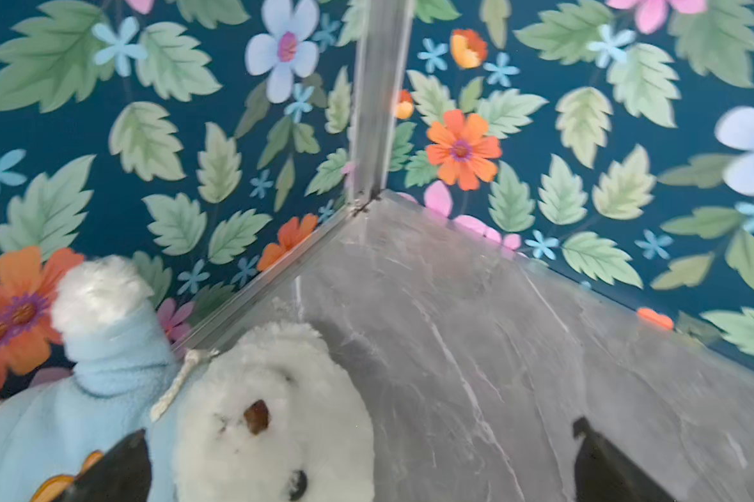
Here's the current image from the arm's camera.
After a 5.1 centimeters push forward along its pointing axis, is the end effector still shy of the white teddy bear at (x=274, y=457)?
Yes
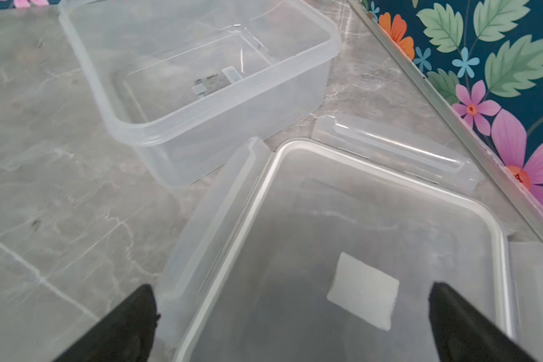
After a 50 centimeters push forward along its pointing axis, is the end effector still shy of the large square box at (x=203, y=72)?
No
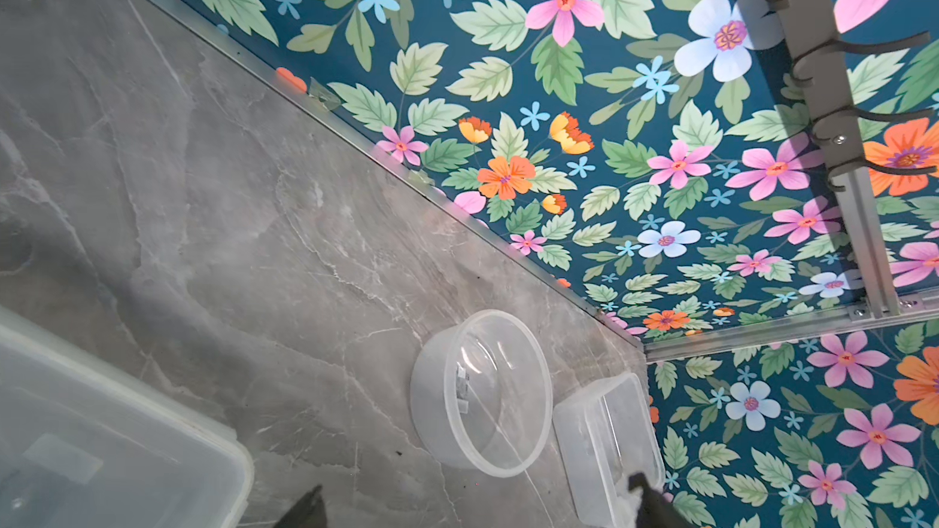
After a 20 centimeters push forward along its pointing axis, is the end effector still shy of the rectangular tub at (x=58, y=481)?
No
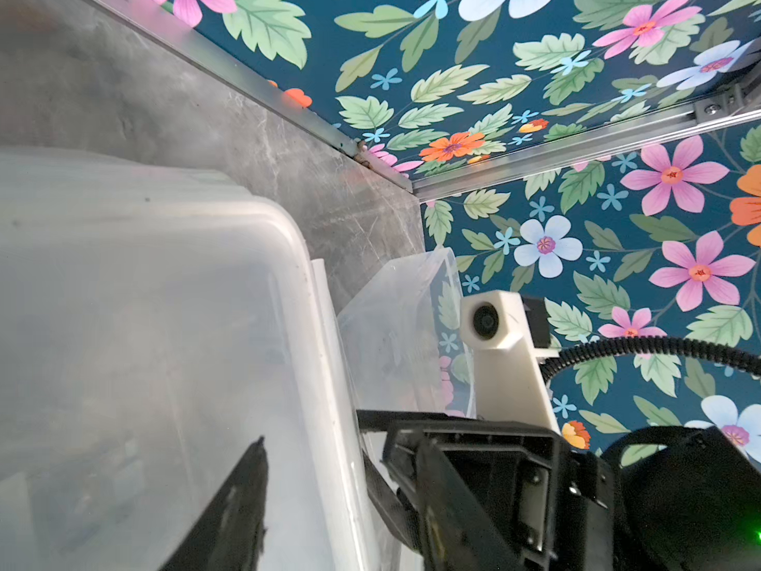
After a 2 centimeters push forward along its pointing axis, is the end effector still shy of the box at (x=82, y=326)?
Yes
